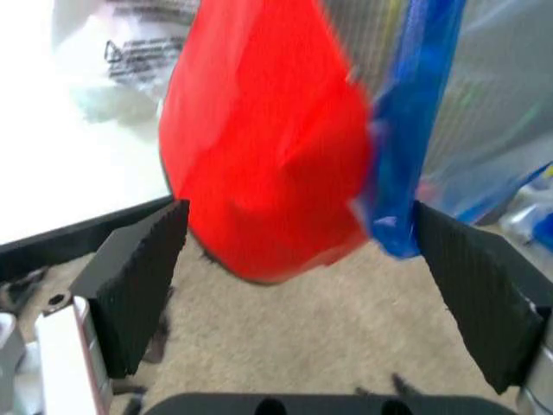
(1) Which has the larger distance to the camera, the spot at pixel (244, 350) or the spot at pixel (126, 101)?
Solution: spot at pixel (244, 350)
(2) In this picture, how far from the camera is the spot at pixel (90, 214) (cm)? Number only.
Solution: 42.3
(3) Compute the depth of the spot at pixel (303, 329) in camera coordinates. Report lengths in cm. Number only.
Solution: 45.9
(4) how far away is the spot at pixel (336, 102) from the camera in this shot
Report lengths in cm. Number only.
Solution: 11.6
(5) Check: the spot at pixel (206, 149) nearer than 20 cm to camera? Write 1 for yes and 0 for no.
Solution: 1
